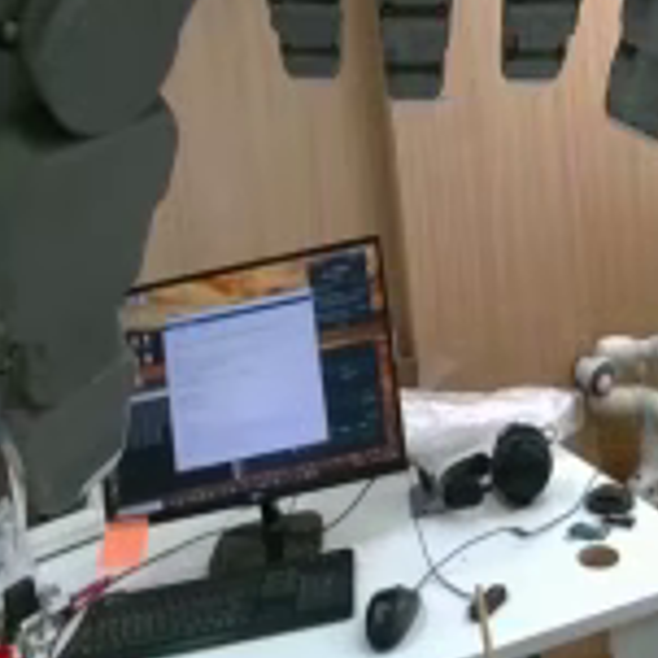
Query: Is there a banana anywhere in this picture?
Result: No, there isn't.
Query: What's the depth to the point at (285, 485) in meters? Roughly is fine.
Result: 1.06 meters
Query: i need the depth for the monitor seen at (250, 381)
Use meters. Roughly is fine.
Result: 1.07 meters
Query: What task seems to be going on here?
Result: Unclear; the gripper is just over a desk
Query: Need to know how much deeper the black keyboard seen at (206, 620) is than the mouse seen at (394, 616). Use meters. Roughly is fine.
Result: 0.12 meters
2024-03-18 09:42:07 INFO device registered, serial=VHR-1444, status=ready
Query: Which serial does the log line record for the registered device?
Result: The log line records the serial VHR-1444.
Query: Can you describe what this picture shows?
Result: Dark gripper parts frame a white desk holding a lit monitor, a black keyboard, a mouse, black headphones and some small items, with wood-grain panels behind.
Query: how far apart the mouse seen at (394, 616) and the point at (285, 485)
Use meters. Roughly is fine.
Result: 0.33 meters
